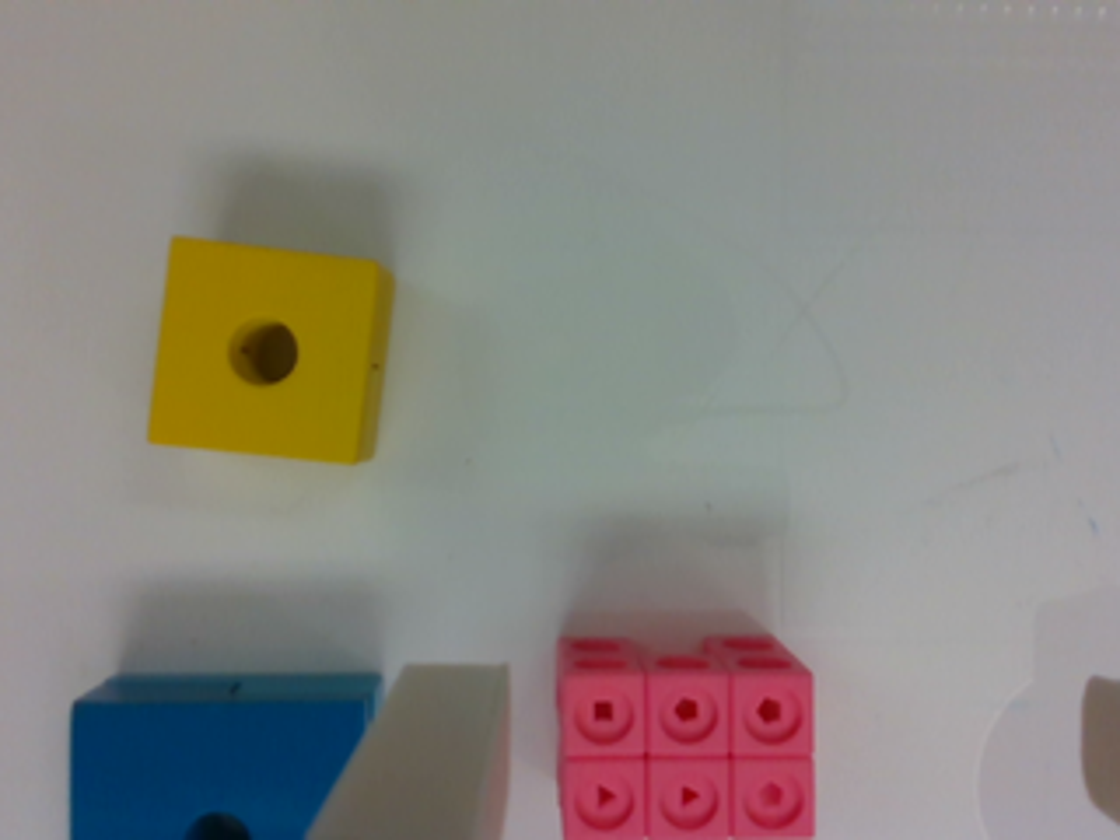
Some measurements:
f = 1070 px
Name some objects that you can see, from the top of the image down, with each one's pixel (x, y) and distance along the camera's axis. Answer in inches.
1. yellow cube block: [264, 351], 10.5 in
2. pink linking cube block: [771, 691], 9.6 in
3. pink linking cube block: [687, 694], 9.5 in
4. pink linking cube block: [603, 715], 9.6 in
5. blue block: [152, 757], 9.8 in
6. pink linking cube block: [768, 796], 9.6 in
7. pink linking cube block: [684, 796], 9.5 in
8. pink linking cube block: [603, 799], 9.5 in

